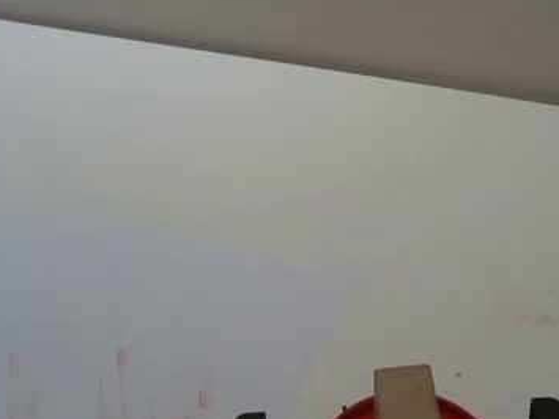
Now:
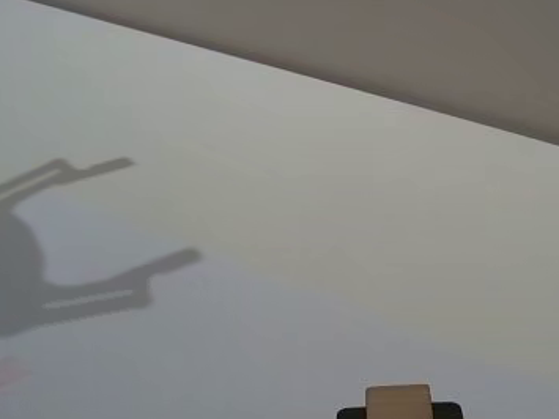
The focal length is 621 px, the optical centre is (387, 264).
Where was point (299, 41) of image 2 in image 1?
[81, 4]
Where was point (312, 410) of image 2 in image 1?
[67, 297]
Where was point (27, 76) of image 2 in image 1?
out of view
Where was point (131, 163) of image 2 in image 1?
out of view
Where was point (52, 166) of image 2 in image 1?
out of view
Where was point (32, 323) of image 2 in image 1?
out of view
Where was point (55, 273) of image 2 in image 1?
out of view
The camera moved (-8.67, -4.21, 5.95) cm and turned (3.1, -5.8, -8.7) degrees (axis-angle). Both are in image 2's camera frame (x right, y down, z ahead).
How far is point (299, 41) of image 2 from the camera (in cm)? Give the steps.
Match in image 1: (81, 4)
Lens distortion: small
Corrected for the turn = (81, 4) rotated by (-3.1, 5.8, 8.7) degrees = (198, 16)
Disparity in x = 198 − 299 = -101 px
Pixels from centre = 198 − 387 = -189 px
Depth = (focal length × move right − pixels from centre × move ahead) ÷ disparity = (621 × (-8.67) − (-189) × 5.95) ÷ (-101) = (-5384.07 − (-1124.55)) ÷ (-101) = -4259.52 ÷ (-101) = 42.2 cm
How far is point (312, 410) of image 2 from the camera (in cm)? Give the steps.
Match in image 1: (67, 297)
Lens distortion: small
Corrected for the turn = (67, 297) rotated by (-3.1, 5.8, 8.7) degrees = (138, 286)
Disparity in x = 138 − 312 = -174 px
Pixels from centre = 138 − 387 = -249 px
Depth = (focal length × move right − pixels from centre × move ahead) ÷ disparity = (621 × (-8.67) − (-249) × 5.95) ÷ (-174) = (-5384.07 − (-1481.55)) ÷ (-174) = -3902.52 ÷ (-174) = 22.4 cm
